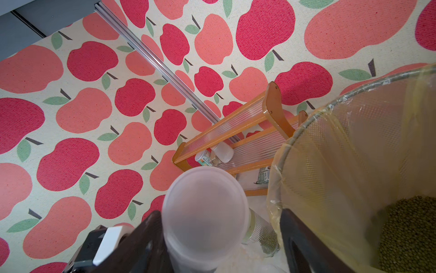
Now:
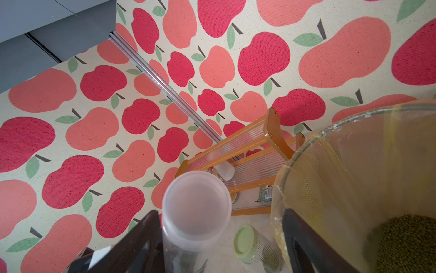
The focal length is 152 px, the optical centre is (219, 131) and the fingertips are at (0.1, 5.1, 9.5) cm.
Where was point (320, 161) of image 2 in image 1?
[325, 138]
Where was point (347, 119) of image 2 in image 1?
[361, 88]
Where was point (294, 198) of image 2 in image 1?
[294, 179]
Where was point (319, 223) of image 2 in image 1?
[320, 205]
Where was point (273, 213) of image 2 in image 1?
[270, 195]
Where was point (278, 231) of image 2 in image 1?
[274, 215]
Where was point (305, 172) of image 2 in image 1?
[307, 151]
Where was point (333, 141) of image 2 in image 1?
[341, 116]
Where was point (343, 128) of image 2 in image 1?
[354, 100]
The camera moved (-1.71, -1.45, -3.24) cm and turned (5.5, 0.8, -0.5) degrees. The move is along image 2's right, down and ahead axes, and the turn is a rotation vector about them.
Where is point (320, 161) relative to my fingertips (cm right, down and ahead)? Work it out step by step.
Match in image 1: (325, 138)
Lens distortion: small
Corrected for the turn = (325, 138) rotated by (-5.5, -0.8, 0.5) degrees = (323, 154)
Shift in y = 154 - 161 = -7 px, too small to triangulate
Estimated depth ≈ 27.9 cm
Right of the camera ≈ 18.6 cm
Down from the camera ≈ 5.0 cm
Offset = (right, down, depth) - fingertips = (18.6, 5.0, 27.9) - (0.1, 5.1, 9.5) = (18.5, -0.1, 18.4) cm
Would closing now pinch that exact spot? no
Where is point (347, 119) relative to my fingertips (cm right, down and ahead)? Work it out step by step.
Match in image 1: (361, 88)
Lens distortion: small, but non-square pixels can throw off triangulation
Estimated depth ≈ 24.8 cm
Right of the camera ≈ 21.0 cm
Down from the camera ≈ -1.8 cm
Offset = (right, down, depth) - fingertips = (21.0, -1.8, 24.8) - (0.1, 5.1, 9.5) = (20.9, -6.9, 15.3) cm
Would closing now pinch that exact spot? no
